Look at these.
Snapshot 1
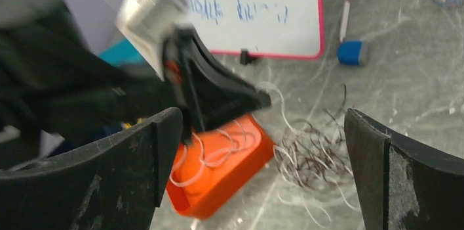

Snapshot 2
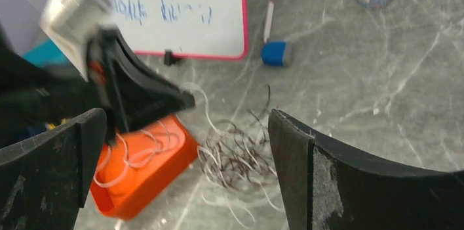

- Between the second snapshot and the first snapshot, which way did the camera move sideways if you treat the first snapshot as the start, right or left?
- right
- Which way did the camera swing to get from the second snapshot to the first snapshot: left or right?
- left
